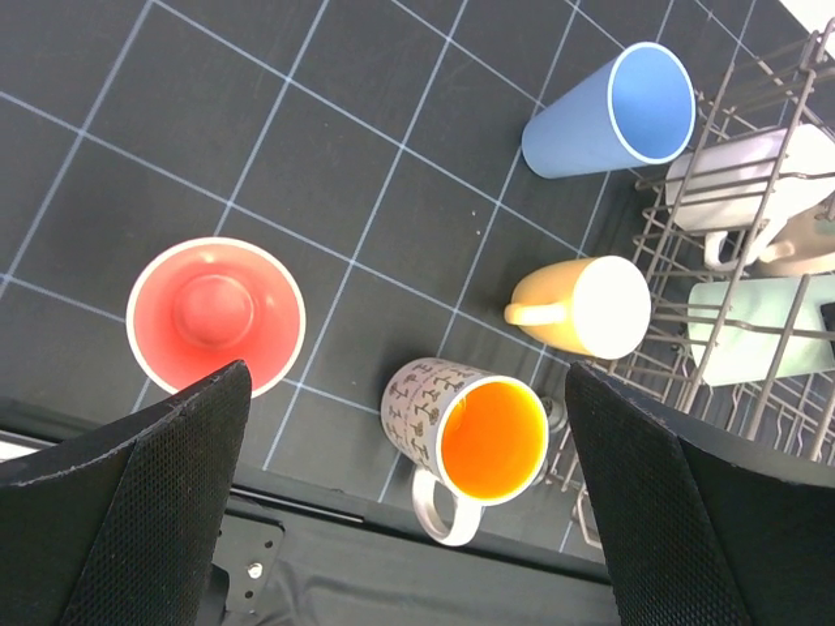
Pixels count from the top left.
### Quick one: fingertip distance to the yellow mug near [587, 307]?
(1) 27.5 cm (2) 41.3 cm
1

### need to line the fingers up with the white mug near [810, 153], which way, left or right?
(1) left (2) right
2

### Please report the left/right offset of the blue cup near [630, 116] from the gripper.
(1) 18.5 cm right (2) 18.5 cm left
1

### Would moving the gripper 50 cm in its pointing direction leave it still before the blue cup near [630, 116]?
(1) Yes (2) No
2

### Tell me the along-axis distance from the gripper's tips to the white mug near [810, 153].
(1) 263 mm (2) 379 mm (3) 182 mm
1

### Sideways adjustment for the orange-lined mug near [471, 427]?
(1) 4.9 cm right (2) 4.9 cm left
1

